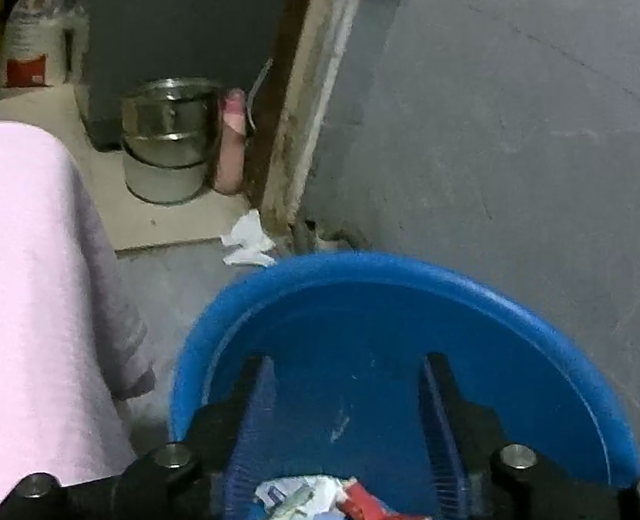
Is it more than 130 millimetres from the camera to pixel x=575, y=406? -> yes
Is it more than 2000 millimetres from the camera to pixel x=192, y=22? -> no
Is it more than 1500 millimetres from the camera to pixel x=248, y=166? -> no
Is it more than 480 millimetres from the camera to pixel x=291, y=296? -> no
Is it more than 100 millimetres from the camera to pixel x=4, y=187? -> yes
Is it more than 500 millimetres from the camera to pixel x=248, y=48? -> yes
